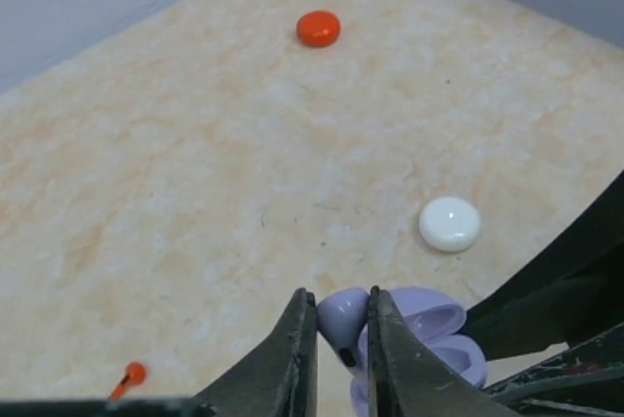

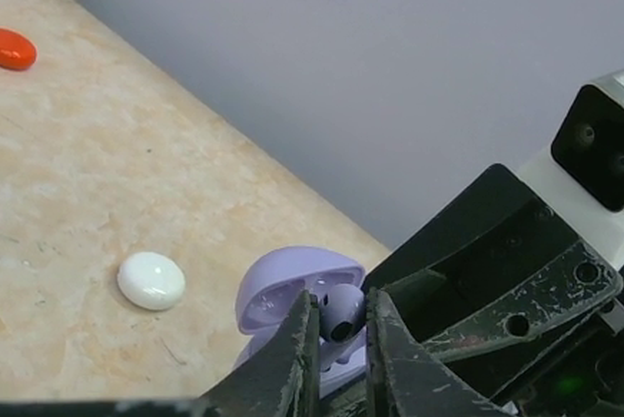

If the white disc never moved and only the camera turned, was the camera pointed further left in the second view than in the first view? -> no
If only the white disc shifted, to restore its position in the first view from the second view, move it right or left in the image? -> right
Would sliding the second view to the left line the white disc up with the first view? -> no
